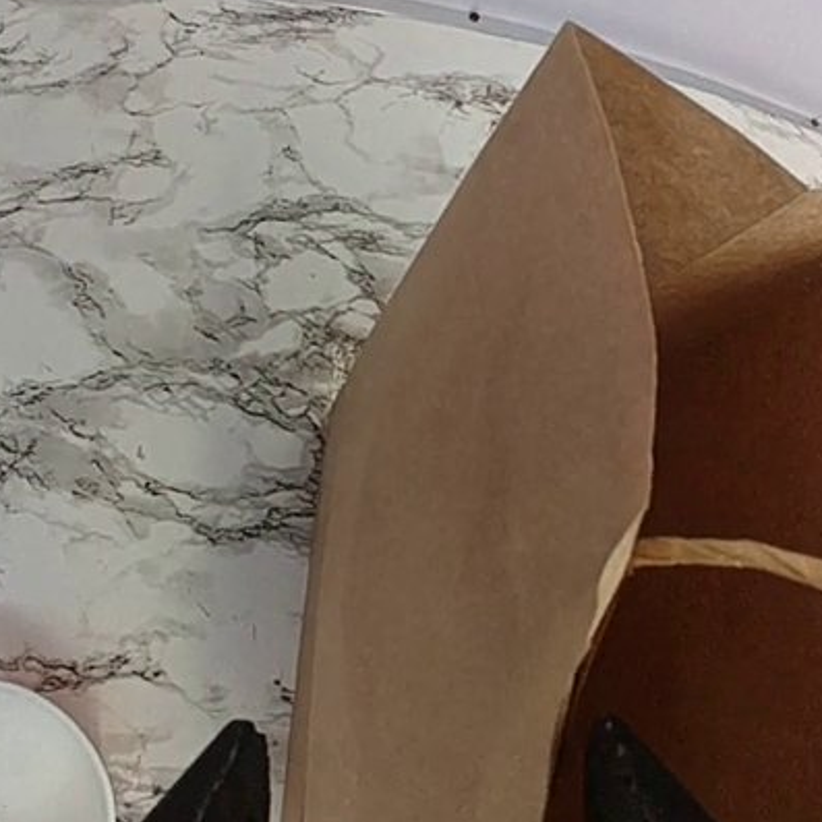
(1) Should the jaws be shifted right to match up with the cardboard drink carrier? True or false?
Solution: True.
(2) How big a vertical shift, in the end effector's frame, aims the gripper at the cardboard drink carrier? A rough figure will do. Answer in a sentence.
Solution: That's 4 cm up, gripper frame.
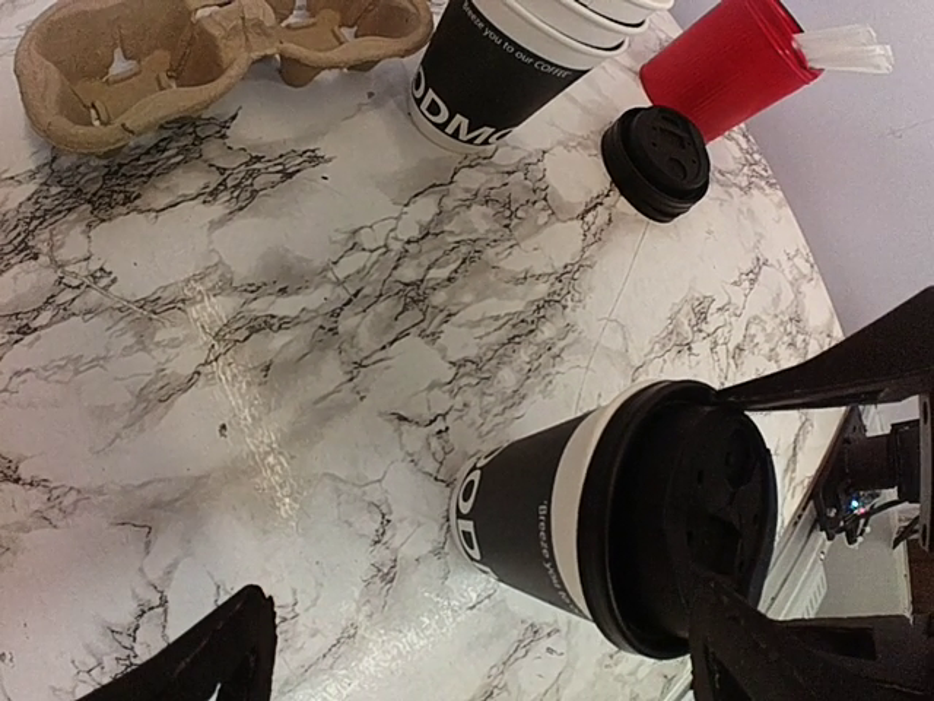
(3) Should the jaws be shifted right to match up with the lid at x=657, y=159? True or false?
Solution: True.
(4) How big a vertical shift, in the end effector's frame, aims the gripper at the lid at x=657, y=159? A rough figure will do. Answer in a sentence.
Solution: That's 9 cm up, gripper frame.
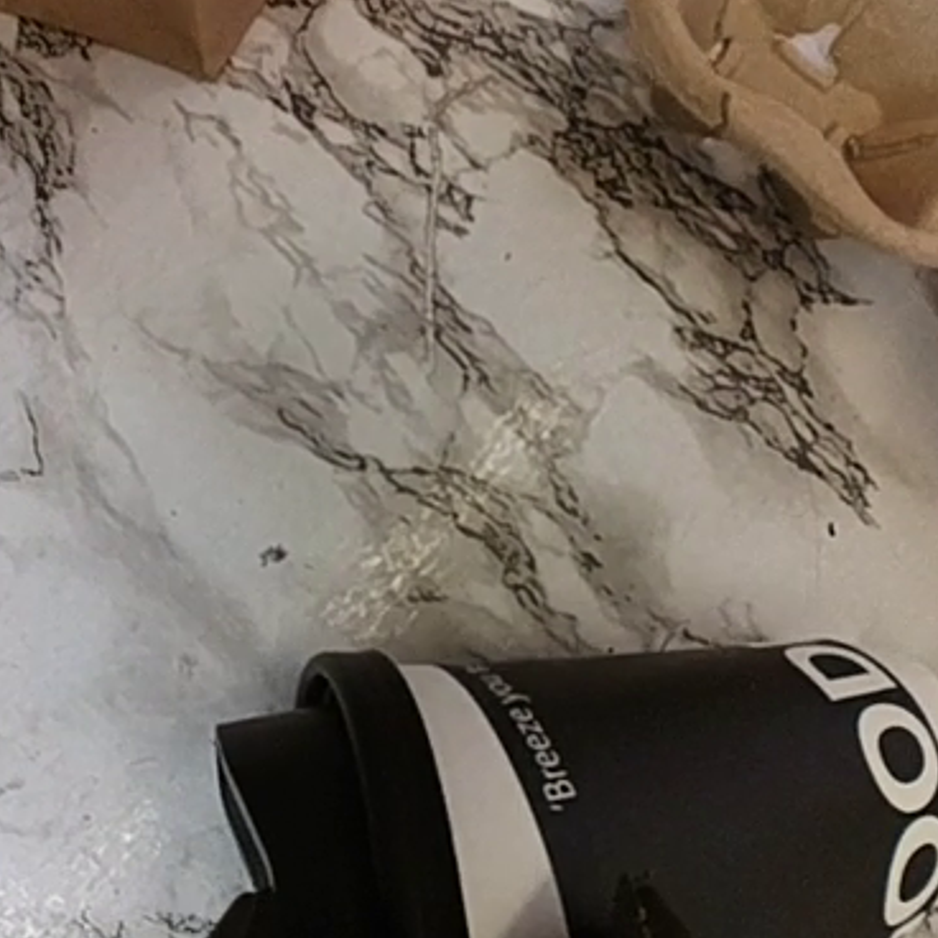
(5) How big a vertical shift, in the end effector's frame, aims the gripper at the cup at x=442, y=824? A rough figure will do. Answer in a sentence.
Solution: That's 1 cm up, gripper frame.
